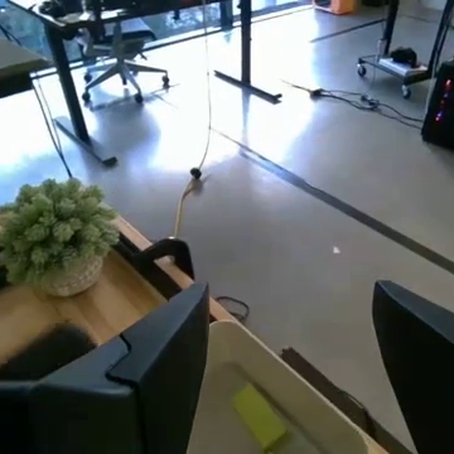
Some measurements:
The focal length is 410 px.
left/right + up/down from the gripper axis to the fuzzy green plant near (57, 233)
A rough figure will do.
left 246 mm and down 118 mm
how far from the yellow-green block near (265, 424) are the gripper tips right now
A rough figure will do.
353 mm
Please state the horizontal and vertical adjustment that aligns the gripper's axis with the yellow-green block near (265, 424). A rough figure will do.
left 4 mm and down 276 mm
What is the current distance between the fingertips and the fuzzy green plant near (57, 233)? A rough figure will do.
440 mm
